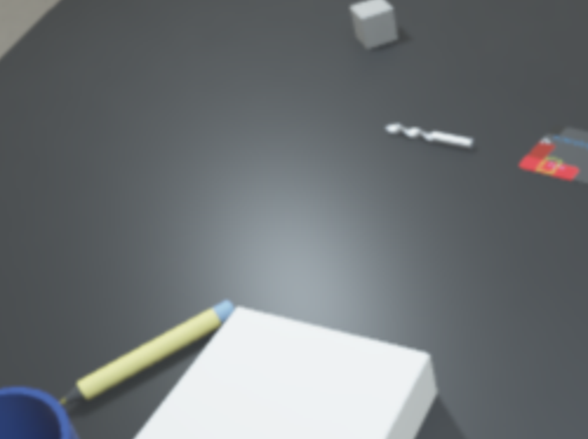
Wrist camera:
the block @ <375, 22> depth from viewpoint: 66.5 centimetres.
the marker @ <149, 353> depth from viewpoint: 42.6 centimetres.
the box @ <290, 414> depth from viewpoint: 33.7 centimetres.
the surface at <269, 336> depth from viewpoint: 38.1 centimetres.
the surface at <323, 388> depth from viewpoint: 34.4 centimetres.
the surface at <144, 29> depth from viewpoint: 83.1 centimetres.
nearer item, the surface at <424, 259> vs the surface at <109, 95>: The surface at <424, 259>.
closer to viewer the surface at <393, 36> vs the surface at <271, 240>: The surface at <271, 240>.
